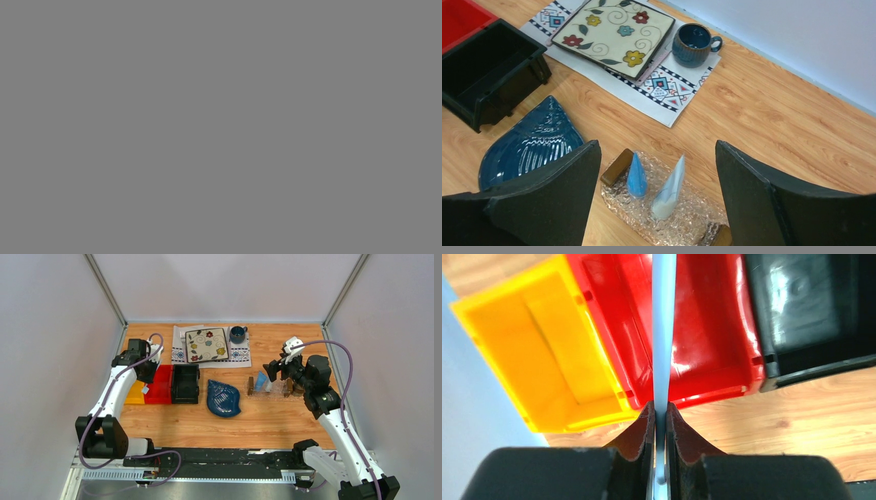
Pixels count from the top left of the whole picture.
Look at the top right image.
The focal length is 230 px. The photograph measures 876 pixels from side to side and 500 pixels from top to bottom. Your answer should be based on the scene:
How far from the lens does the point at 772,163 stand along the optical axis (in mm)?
440

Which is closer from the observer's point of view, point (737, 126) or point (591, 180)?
point (591, 180)

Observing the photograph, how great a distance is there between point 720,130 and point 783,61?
277 millimetres

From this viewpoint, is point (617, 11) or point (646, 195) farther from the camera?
point (617, 11)

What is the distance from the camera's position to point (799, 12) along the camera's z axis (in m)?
0.473

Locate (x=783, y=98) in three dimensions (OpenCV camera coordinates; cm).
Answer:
(27.7, -5.5, 51.1)

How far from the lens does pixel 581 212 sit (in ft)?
0.372

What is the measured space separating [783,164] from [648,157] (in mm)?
261

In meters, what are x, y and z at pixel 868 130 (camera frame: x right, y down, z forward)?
(0.455, 0.016, 0.496)

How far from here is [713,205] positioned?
1.297ft

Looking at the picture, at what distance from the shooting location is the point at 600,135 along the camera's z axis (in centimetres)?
43.1

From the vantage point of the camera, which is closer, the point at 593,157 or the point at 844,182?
the point at 593,157

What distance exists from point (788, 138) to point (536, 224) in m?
0.498

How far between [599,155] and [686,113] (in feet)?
1.107

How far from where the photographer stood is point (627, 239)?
361 millimetres

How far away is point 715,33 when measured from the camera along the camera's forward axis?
22.96 inches

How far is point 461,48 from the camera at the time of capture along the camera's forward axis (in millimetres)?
392
